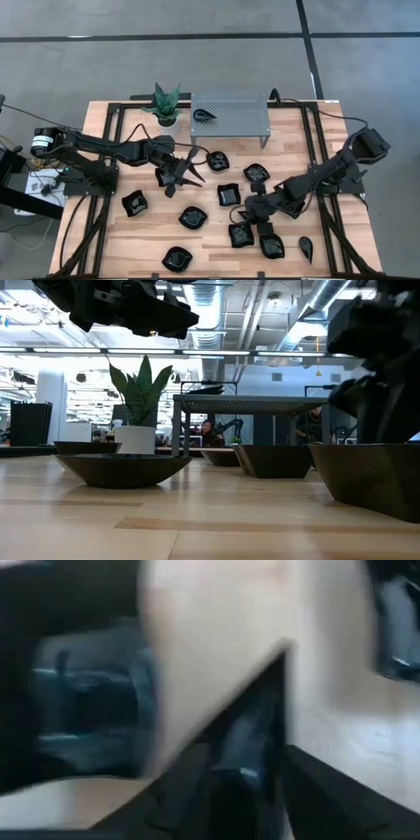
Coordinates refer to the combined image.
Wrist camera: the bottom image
**Question:** Find the distance between the small black plate at column 229, row 793 and the camera. Measure in mm. No need to be exact.
**Answer:** Approximately 104 millimetres

**Question:** what's the in-plane offset to the small black plate at column 229, row 793 from the tool tip's line
Measure in mm. No need to be exact.
**Answer:** 6 millimetres to the left, 7 millimetres down

